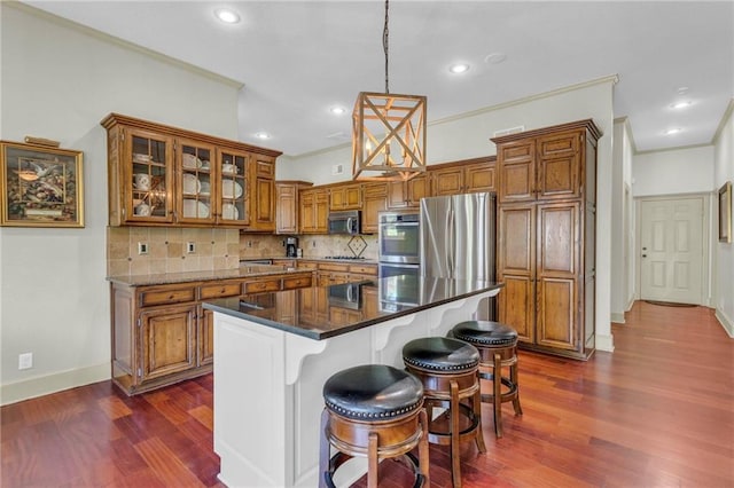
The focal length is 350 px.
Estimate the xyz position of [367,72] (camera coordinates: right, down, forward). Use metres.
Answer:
(0.01, -1.83, 3.73)

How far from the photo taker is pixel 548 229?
3697 mm

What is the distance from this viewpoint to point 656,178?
6.82m

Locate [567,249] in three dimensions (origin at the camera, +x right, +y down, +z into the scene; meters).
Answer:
(2.05, 0.05, 3.59)

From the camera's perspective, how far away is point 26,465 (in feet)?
6.33

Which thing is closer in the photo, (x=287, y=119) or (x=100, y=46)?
(x=100, y=46)

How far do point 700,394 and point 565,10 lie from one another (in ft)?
10.7

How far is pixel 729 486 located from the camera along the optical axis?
70.1 inches

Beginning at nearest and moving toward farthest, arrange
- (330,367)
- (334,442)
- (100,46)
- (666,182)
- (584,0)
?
(334,442) < (330,367) < (584,0) < (100,46) < (666,182)

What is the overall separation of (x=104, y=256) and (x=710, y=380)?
5.50 meters

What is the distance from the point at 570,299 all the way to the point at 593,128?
1.78 m

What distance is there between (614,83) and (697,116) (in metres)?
2.31

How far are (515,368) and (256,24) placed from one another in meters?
3.31

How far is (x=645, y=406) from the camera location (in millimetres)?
2645

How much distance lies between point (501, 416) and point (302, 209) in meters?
5.31

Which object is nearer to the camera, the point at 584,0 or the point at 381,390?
the point at 381,390

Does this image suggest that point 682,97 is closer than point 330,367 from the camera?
No

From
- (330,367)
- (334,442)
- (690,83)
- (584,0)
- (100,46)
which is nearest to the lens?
(334,442)

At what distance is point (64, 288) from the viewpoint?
2910 millimetres

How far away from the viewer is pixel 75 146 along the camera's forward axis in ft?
9.78

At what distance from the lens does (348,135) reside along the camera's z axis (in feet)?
19.5

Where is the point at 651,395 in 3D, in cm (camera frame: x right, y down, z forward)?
(230, 123, 282)

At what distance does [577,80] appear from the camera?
386cm
